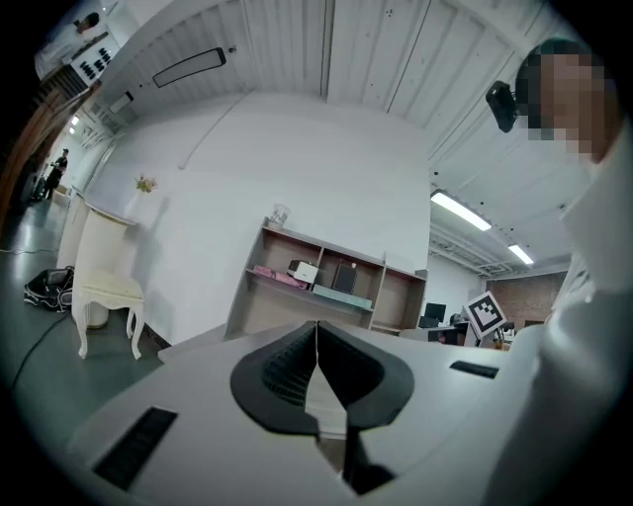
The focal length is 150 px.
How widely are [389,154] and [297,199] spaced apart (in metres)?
0.816

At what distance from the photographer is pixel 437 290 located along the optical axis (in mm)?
3354

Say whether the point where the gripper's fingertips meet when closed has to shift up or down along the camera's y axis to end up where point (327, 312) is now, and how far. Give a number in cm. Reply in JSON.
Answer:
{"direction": "down", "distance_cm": 27.0}

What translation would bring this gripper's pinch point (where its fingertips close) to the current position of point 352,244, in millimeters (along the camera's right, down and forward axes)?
(193, -85, 701)

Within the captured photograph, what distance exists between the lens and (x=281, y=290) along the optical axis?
2.445ft

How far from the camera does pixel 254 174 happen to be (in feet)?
2.896

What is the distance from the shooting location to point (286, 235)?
678 millimetres

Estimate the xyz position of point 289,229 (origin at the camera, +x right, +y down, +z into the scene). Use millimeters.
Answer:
(-149, -114, 814)

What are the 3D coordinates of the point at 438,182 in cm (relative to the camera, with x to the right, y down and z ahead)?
(178.4, -99.5, 170.3)

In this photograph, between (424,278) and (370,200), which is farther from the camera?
(370,200)

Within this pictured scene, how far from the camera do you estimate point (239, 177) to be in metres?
0.876

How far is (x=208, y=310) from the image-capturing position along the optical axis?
0.702 meters

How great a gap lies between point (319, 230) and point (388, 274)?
0.450 metres

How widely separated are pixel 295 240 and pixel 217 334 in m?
0.580

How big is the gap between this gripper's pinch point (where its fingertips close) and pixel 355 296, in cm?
52.0

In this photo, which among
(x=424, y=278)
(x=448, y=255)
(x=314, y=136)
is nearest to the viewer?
(x=424, y=278)

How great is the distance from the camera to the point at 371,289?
731mm

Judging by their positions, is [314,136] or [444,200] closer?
[314,136]

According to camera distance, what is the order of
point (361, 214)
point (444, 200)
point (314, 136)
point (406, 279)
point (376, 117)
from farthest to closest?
point (444, 200), point (376, 117), point (314, 136), point (361, 214), point (406, 279)

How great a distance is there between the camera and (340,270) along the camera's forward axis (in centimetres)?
62.8

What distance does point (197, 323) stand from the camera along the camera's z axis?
26.79 inches

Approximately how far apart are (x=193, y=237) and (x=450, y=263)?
17.978ft

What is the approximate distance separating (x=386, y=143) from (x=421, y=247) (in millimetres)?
877

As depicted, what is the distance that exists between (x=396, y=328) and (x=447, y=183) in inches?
89.50

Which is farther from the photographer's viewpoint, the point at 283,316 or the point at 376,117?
the point at 376,117

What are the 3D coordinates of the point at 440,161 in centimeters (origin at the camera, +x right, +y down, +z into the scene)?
(157.3, -112.7, 139.3)

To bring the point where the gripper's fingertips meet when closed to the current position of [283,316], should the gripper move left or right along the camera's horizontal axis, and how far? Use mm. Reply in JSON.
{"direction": "left", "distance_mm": 177}
